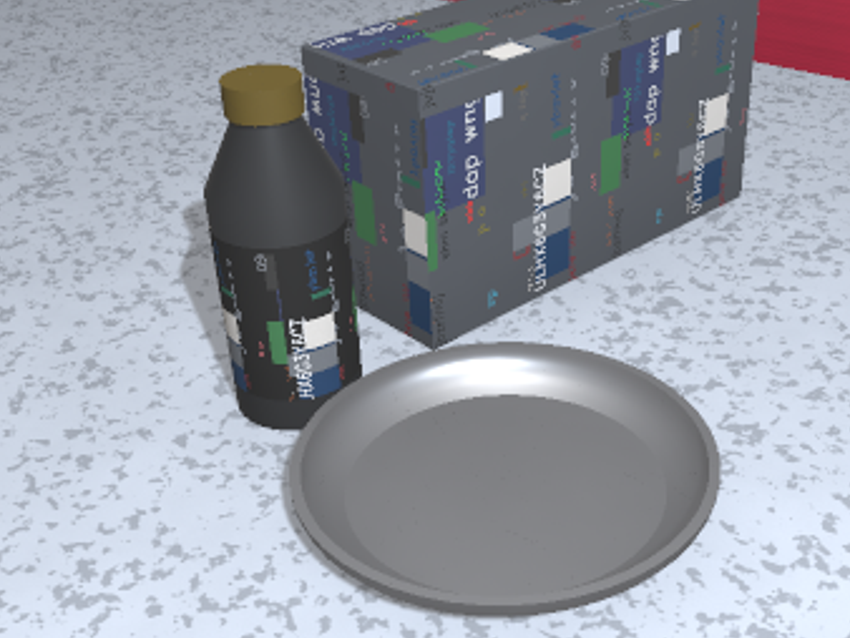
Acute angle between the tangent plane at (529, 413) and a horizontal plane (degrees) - 0 degrees
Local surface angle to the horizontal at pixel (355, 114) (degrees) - 90 degrees
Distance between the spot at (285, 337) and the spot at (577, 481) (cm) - 12.6 centimetres
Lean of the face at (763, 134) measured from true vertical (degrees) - 90 degrees
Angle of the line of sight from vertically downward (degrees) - 59 degrees
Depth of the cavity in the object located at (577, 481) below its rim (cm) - 1.4 centimetres
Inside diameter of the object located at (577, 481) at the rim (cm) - 15.1 centimetres
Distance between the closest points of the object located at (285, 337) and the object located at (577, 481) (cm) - 0.5 centimetres
